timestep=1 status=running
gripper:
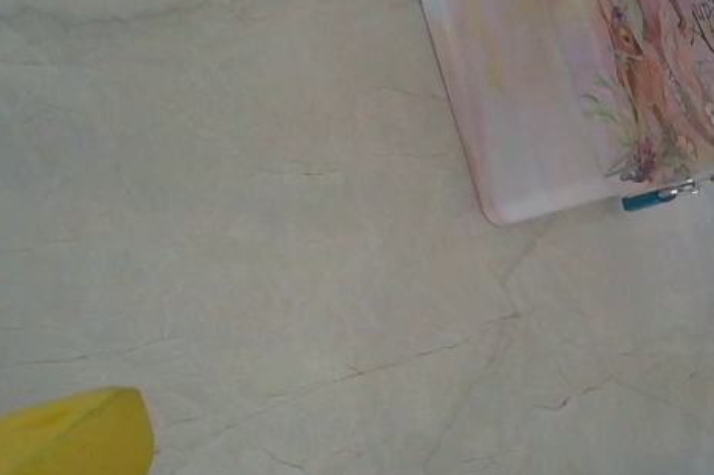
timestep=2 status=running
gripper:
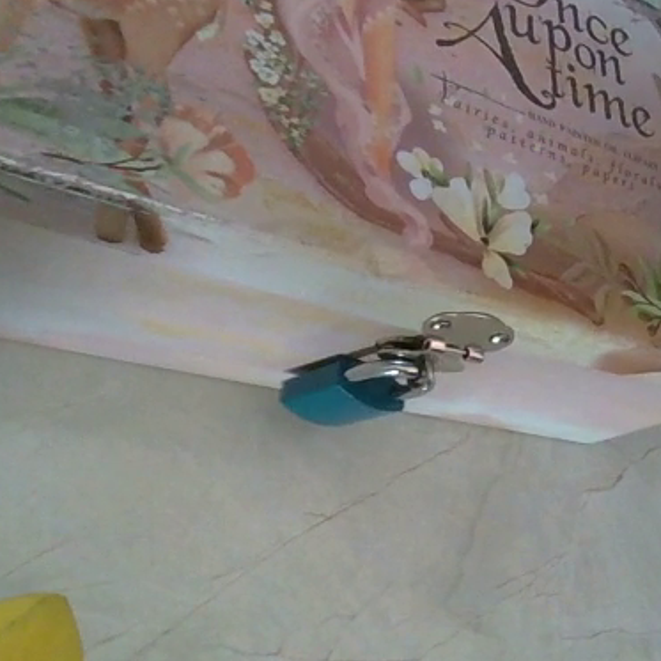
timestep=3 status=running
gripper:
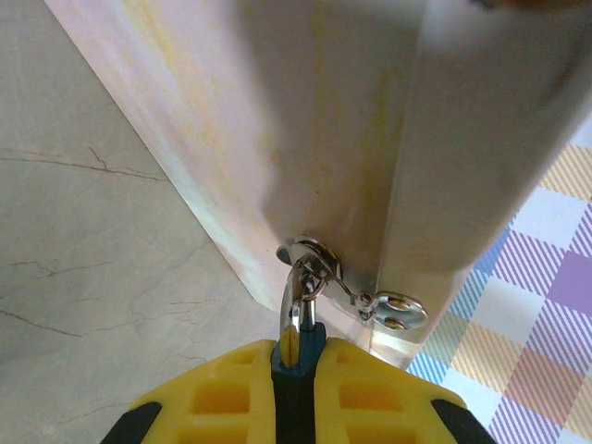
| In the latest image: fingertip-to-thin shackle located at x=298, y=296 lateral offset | right by 0.001 m |
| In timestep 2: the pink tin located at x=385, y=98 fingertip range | 0.111 m |
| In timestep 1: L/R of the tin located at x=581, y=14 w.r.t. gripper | right |
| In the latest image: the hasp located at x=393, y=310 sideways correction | right by 0.023 m |
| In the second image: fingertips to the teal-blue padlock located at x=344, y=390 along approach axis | 0.086 m |
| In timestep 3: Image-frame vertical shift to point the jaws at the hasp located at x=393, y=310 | up |
